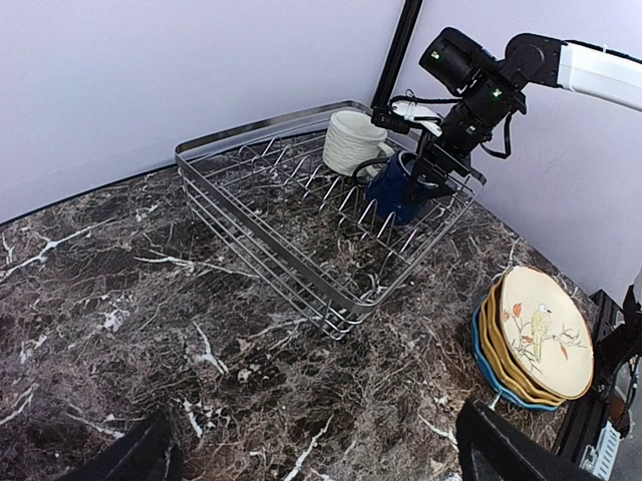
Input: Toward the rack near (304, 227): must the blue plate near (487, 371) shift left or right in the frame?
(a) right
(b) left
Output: b
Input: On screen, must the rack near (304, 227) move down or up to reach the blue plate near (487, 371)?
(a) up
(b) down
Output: b
